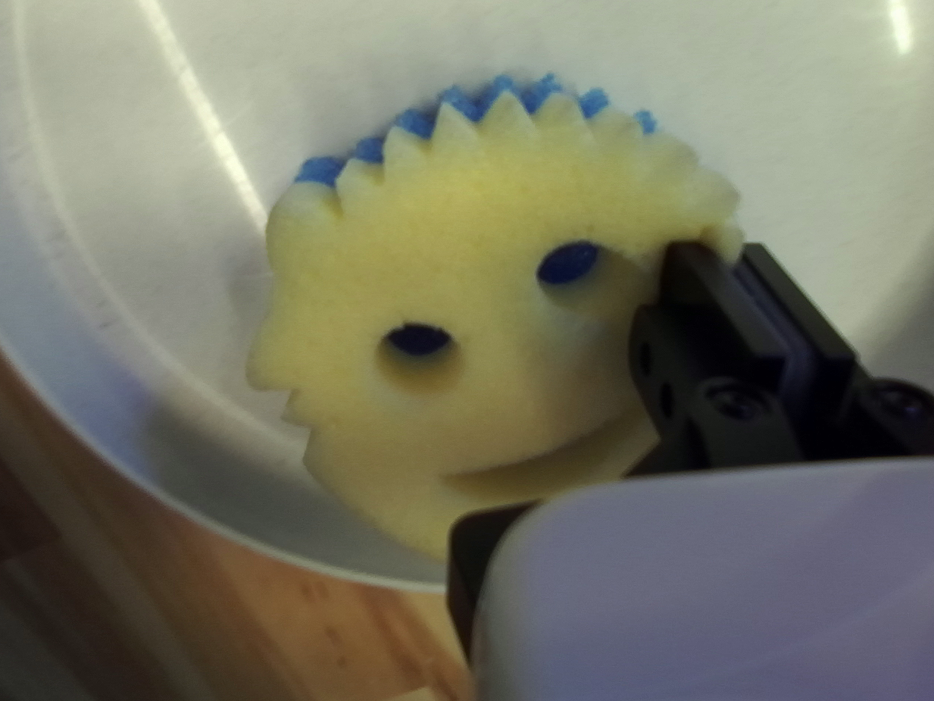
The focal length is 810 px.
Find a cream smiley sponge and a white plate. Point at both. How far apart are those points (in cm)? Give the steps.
Cream smiley sponge: at (468, 242), depth ≈ 15.1 cm
White plate: at (155, 40), depth ≈ 17.3 cm
Offset across the image ≈ 7.9 cm
Depth offset = 17.3 - 15.1 = 2.2 cm
Straight-line distance = √(offset across the image² + depth offset²) = √(7.9² + 2.2²) = 8.2 cm
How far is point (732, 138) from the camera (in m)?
0.183
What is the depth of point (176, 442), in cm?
20.3
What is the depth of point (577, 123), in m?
0.141
